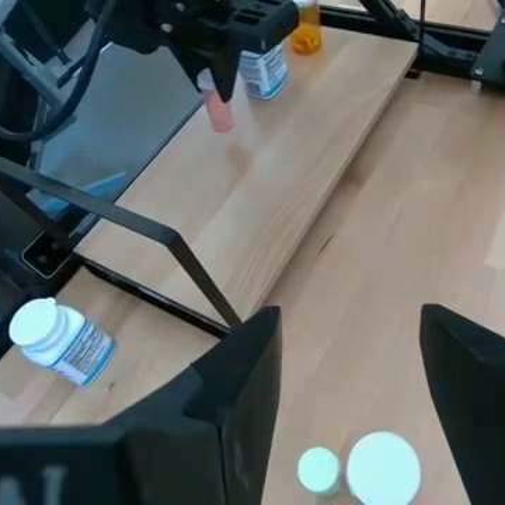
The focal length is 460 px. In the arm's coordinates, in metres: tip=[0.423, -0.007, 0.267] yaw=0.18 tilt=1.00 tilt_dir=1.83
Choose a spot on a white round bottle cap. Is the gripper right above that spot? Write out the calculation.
White round bottle cap: at (382, 462)
Where the gripper would land: (373, 480)
Gap right in the picture: about 0.006 m
Gap up in the picture: about 0.010 m
Picture right, in the arm's axes = (cos(yaw), sin(yaw)) = (cos(0.18), sin(0.18)) = (0.984, 0.179)
Picture up, in the arm's axes = (-sin(yaw), cos(yaw)) = (-0.179, 0.984)
Move = gap right * picture right + gap up * picture up = 0.006 * (0.984, 0.179) + 0.010 * (-0.179, 0.984) = (0.004, 0.011) m
Goal = tip + move = (0.423, -0.007) + (0.004, 0.011) = (0.427, 0.004) m
Length of the move = sqrt(0.004^2 + 0.011^2) = 0.012 m
Lined up (within 0.02 m)? 0.012 < 0.02, so yes
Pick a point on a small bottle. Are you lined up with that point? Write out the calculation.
Small bottle: at (61, 341)
Where the gripper would land: (373, 480)
Gap right in the picture: about -0.242 m
Gap up in the picture: about 0.105 m
Picture right, in the arm's axes = (cos(yaw), sin(yaw)) = (cos(0.18), sin(0.18)) = (0.984, 0.179)
Picture up, in the arm's axes = (-sin(yaw), cos(yaw)) = (-0.179, 0.984)
Move = gap right * picture right + gap up * picture up = -0.242 * (0.984, 0.179) + 0.105 * (-0.179, 0.984) = (-0.257, 0.060) m
Goal = tip + move = (0.423, -0.007) + (-0.257, 0.060) = (0.166, 0.053) m
Length of the move = sqrt((-0.257)^2 + 0.060^2) = 0.264 m
Lined up (within 0.02 m)? 0.264 >= 0.02, so no
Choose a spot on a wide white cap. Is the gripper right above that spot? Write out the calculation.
Wide white cap: at (32, 323)
Where the gripper would land: (373, 480)
Gap right in the picture: about -0.256 m
Gap up in the picture: about 0.112 m
Picture right, in the arm's axes = (cos(yaw), sin(yaw)) = (cos(0.18), sin(0.18)) = (0.984, 0.179)
Picture up, in the arm's axes = (-sin(yaw), cos(yaw)) = (-0.179, 0.984)
Move = gap right * picture right + gap up * picture up = -0.256 * (0.984, 0.179) + 0.112 * (-0.179, 0.984) = (-0.272, 0.064) m
Goal = tip + move = (0.423, -0.007) + (-0.272, 0.064) = (0.151, 0.057) m
Length of the move = sqrt((-0.272)^2 + 0.064^2) = 0.279 m
Lined up (within 0.02 m)? 0.279 >= 0.02, so no
